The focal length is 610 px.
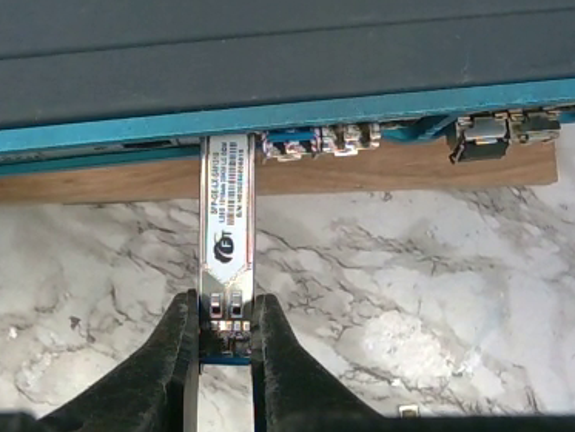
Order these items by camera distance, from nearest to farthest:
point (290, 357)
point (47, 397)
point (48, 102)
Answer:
point (290, 357), point (48, 102), point (47, 397)

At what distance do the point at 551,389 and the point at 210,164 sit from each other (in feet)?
1.275

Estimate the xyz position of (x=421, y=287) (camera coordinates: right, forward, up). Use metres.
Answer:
(0.097, 0.442, -0.052)

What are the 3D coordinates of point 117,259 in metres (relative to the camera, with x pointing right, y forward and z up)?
(-0.124, 0.435, -0.032)

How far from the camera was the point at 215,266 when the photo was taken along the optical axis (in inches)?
5.42

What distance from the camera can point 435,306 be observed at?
0.441 m

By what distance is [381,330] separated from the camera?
0.438 meters

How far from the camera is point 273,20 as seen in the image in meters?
0.132

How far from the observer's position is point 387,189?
438mm

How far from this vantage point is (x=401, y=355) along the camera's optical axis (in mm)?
436

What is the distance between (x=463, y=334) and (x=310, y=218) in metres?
0.138

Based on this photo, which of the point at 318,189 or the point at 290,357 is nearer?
the point at 290,357

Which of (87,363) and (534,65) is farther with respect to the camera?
(87,363)

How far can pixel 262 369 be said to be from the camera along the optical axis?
0.095m

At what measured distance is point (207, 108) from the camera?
13.0 cm

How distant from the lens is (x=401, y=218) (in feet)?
1.467

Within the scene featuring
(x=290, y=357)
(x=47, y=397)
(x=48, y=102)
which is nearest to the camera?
(x=290, y=357)

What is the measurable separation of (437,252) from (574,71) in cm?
31.7

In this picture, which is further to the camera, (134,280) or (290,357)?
(134,280)

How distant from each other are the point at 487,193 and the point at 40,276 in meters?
0.333

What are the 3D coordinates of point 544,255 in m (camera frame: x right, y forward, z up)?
(0.188, 0.449, -0.029)

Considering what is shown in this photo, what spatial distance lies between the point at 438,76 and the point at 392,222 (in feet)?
1.040

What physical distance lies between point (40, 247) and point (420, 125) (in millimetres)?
351
